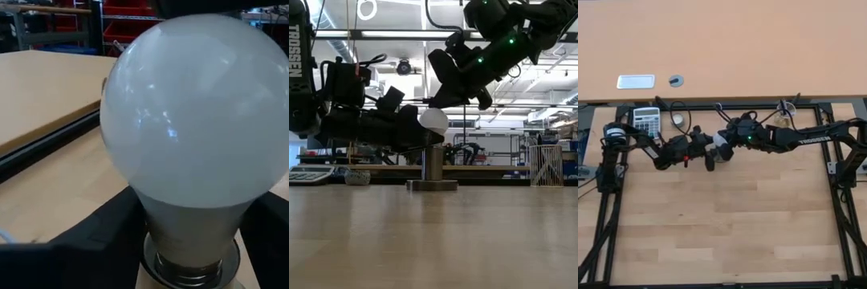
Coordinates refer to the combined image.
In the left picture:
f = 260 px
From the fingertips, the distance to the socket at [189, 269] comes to 3.0 cm.
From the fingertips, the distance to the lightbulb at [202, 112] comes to 6.0 cm.
